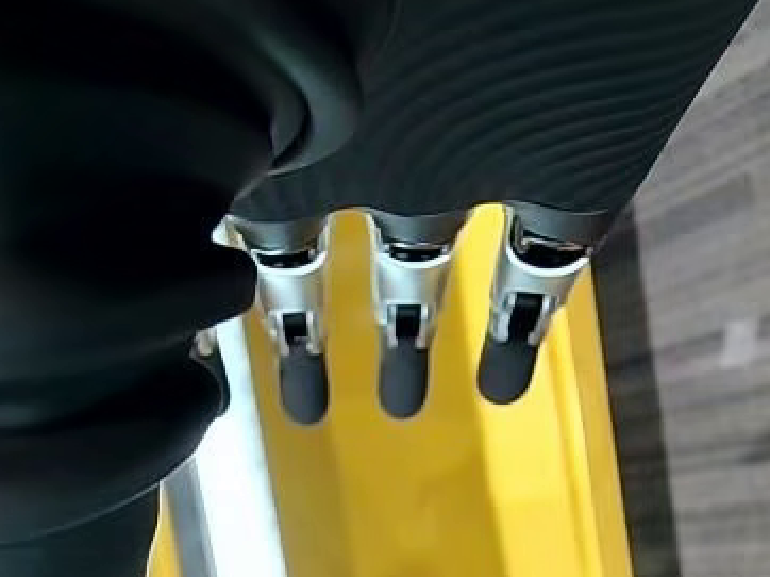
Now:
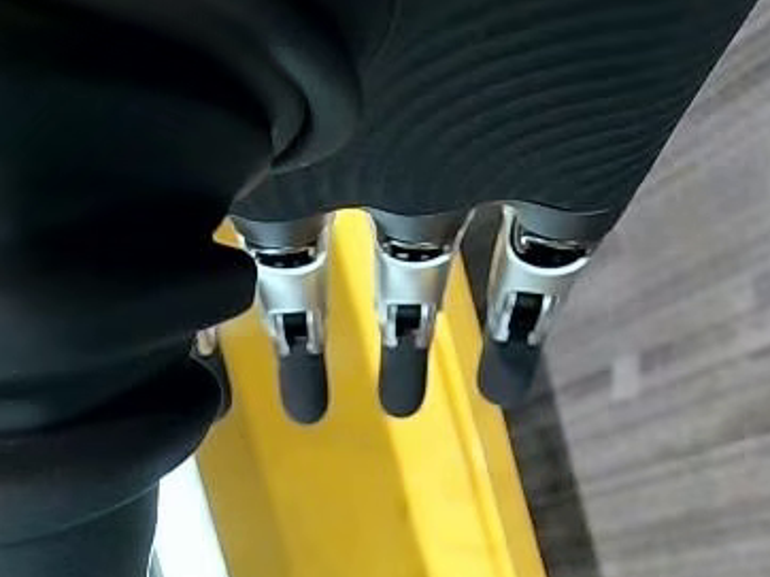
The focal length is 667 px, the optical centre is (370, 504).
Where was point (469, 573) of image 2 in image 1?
[544, 538]
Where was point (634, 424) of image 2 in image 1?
[740, 396]
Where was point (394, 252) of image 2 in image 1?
on the gripper
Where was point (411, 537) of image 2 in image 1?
[482, 494]
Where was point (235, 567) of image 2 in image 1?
[283, 510]
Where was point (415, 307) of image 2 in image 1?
on the gripper
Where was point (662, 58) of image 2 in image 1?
on the gripper
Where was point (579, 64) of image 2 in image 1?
on the gripper
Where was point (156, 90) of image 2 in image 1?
on the gripper
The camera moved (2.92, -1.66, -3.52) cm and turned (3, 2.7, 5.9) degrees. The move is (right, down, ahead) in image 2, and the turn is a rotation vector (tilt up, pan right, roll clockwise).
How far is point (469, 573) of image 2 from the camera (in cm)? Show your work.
Match in image 1: (544, 538)
Lens distortion: small
Corrected for the turn = (544, 538) rotated by (-3, -2.7, -5.9) degrees = (516, 556)
Shift in x = 516 - 469 = 47 px
Pixels from centre = 516 - 370 = 146 px
Depth = (focal length * move right - pixels from centre * move ahead) / shift = (667 * 2.92 - 146 * (-3.52)) / 47 = (1947.64 - (-513.92)) / 47 = 2461.56 / 47 = 52.4 cm
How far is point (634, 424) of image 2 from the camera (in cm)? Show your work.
Match in image 1: (740, 396)
Lens distortion: small
Corrected for the turn = (740, 396) rotated by (-3, -2.7, -5.9) degrees = (686, 399)
Shift in x = 686 - 634 = 52 px
Pixels from centre = 686 - 370 = 316 px
Depth = (focal length * move right - pixels from centre * move ahead) / shift = (667 * 2.92 - 316 * (-3.52)) / 52 = (1947.64 - (-1112.32)) / 52 = 3059.96 / 52 = 58.8 cm
